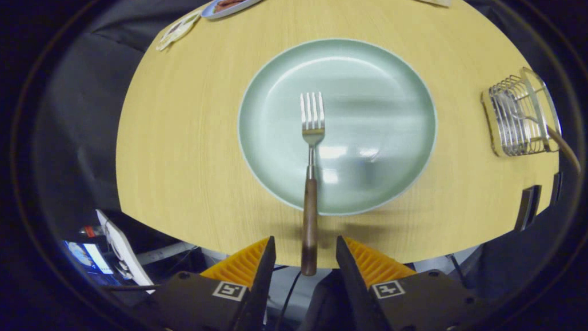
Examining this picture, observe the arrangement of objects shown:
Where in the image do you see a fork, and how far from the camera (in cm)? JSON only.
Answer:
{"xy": [311, 140], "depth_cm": 18.4}

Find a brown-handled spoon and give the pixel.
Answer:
[564,149]

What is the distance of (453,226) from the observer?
0.141 metres

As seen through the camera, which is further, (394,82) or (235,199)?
(235,199)

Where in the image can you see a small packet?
(180,28)

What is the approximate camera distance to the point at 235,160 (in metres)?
0.218

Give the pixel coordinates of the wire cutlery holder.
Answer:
[516,116]

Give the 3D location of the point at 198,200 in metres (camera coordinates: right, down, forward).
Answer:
(-0.137, 0.058, 0.234)

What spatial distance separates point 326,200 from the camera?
0.175 metres

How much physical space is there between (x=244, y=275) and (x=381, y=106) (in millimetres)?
206

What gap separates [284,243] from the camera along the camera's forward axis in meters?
0.198

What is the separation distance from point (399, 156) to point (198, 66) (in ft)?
1.155

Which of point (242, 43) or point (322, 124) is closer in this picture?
point (322, 124)

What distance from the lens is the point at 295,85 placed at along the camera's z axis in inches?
7.56

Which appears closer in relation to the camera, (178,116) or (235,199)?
(235,199)

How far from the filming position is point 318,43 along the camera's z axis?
0.167 metres

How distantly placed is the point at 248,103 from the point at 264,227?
0.541ft

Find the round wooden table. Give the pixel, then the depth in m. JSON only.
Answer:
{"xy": [182, 140], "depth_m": 0.247}

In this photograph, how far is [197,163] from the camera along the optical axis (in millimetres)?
235

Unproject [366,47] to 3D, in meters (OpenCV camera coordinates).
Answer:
(0.079, -0.154, 0.154)

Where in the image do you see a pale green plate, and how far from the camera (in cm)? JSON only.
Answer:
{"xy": [371, 94], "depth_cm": 17.1}

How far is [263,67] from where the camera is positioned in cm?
18.1

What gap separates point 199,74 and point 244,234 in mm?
296
